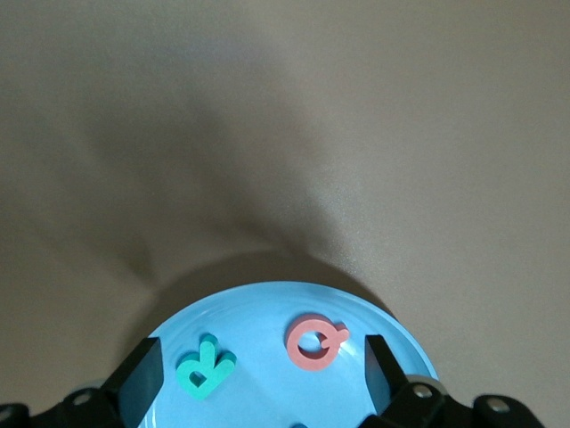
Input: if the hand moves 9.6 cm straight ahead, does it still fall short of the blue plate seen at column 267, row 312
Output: no
